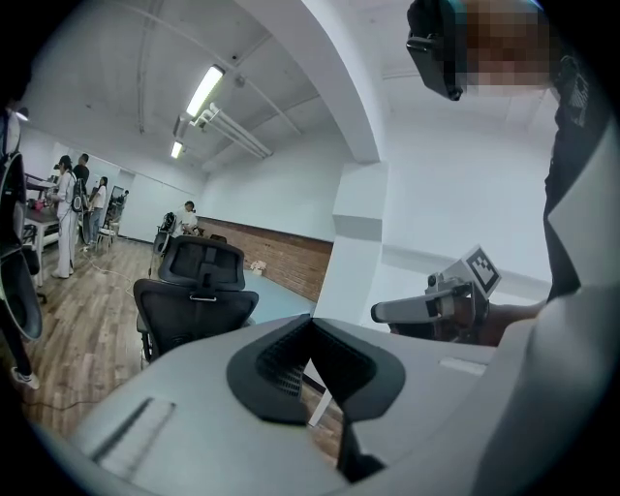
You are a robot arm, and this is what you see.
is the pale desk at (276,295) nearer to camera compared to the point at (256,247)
yep
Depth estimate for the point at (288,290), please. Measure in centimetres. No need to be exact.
~174 centimetres
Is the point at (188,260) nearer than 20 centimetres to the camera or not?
nope
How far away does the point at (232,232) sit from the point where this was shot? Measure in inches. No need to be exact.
~110 inches
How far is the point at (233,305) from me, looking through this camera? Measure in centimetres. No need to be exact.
~57 centimetres
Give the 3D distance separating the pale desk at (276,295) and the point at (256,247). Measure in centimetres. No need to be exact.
~109 centimetres
